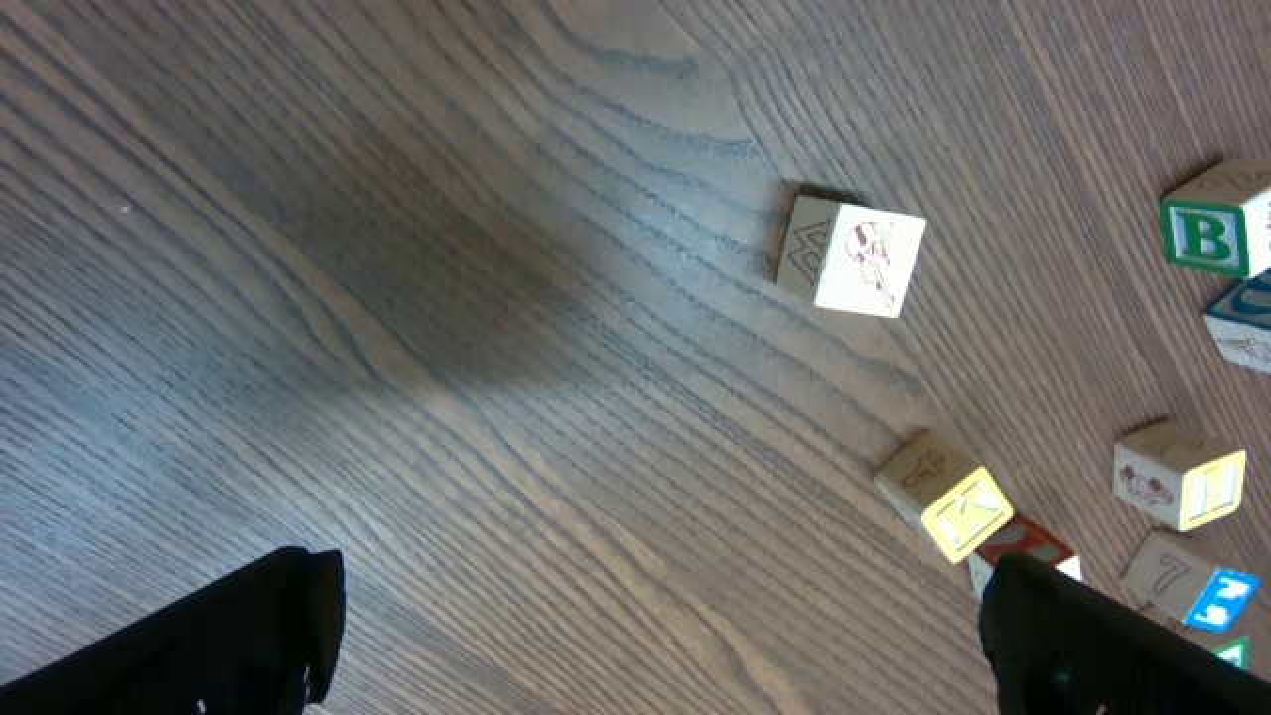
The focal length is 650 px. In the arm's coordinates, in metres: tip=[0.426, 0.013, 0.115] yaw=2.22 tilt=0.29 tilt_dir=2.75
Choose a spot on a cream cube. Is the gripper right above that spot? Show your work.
Cream cube: at (848, 255)
Spot straight below the gripper: (540, 349)
Gap right in the picture ≈ 0.088 m
Gap up in the picture ≈ 0.033 m
Picture right, in the arm's axes = (cos(yaw), sin(yaw)) = (cos(2.22), sin(2.22)) = (-0.605, 0.797)
Picture up, in the arm's axes = (-sin(yaw), cos(yaw)) = (-0.797, -0.605)
Move = gap right × picture right + gap up × picture up = 0.088 × (-0.605, 0.797) + 0.033 × (-0.797, -0.605) = (-0.080, 0.050) m
Goal = tip + move = (0.426, 0.013) + (-0.080, 0.050) = (0.346, 0.063) m
Distance to move = √((-0.080)² + 0.050²) = 0.094 m
Lined up (within 0.02 m)? 0.094 ≥ 0.02, so no
